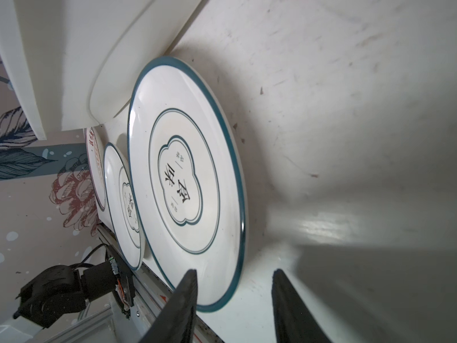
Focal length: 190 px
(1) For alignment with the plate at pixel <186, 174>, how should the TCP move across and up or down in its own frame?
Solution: left 3.6 cm; up 1.4 cm
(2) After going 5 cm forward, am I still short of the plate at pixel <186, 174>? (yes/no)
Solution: yes
